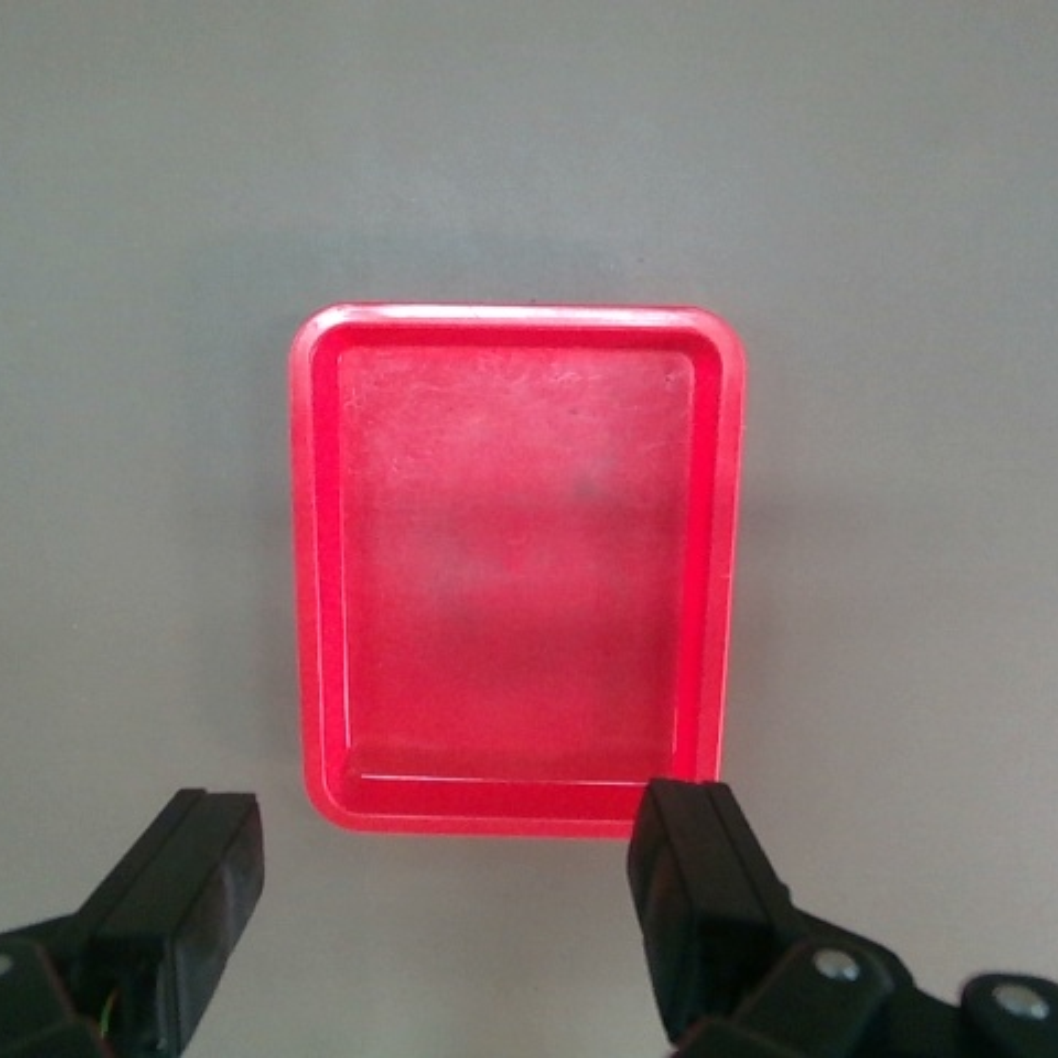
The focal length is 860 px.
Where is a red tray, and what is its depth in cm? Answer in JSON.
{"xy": [514, 474], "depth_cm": 53.3}
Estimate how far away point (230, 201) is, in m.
0.509
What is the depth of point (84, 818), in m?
0.591
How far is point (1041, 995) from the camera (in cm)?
12.3
